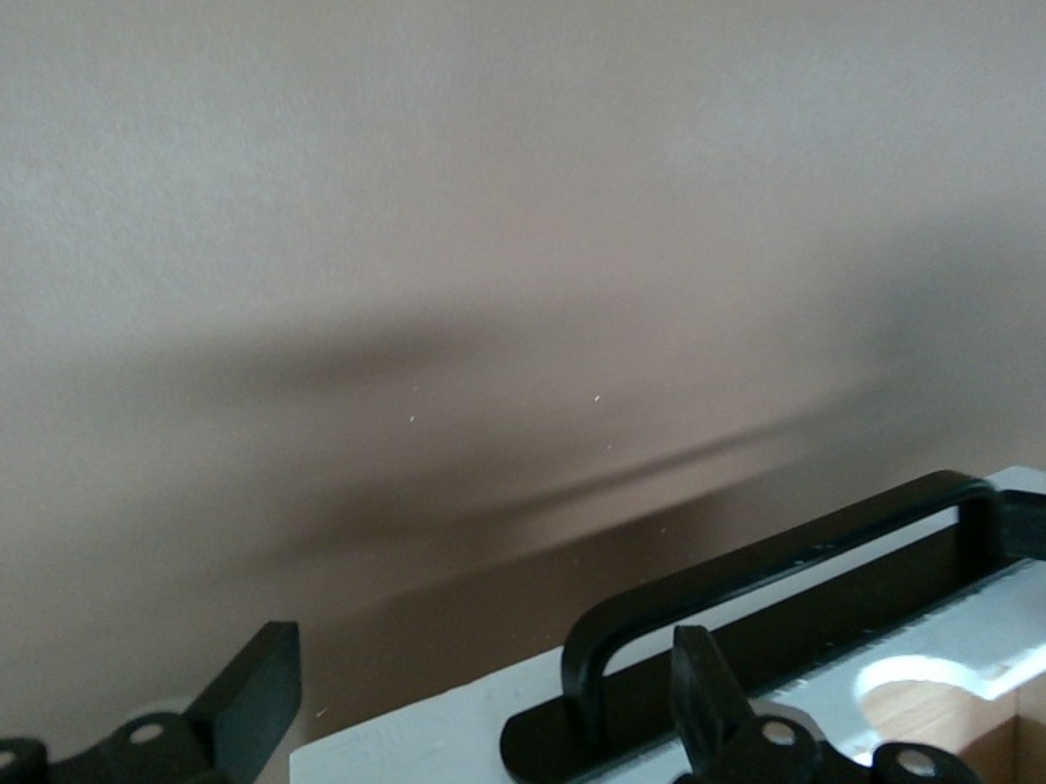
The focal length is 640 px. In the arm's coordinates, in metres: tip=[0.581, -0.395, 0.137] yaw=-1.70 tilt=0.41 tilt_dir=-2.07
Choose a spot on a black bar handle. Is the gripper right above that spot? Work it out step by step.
Black bar handle: pixel (641, 611)
Where the gripper would land: (387, 468)
Gap right in the picture ≈ 0.047 m
Gap up in the picture ≈ -0.005 m
Picture right, in the arm's axes = (cos(yaw), sin(yaw)) = (cos(-1.70), sin(-1.70)) = (-0.129, -0.992)
Picture up, in the arm's axes = (-sin(yaw), cos(yaw)) = (0.992, -0.129)
Move = gap right × picture right + gap up × picture up = 0.047 × (-0.129, -0.992) + (-0.005) × (0.992, -0.129) = (-0.011, -0.046) m
Goal = tip + move = (0.581, -0.395) + (-0.011, -0.046) = (0.570, -0.441) m
Length of the move = √((-0.011)² + (-0.046)²) = 0.047 m
Lined up (within 0.02 m)? 0.047 ≥ 0.02, so no
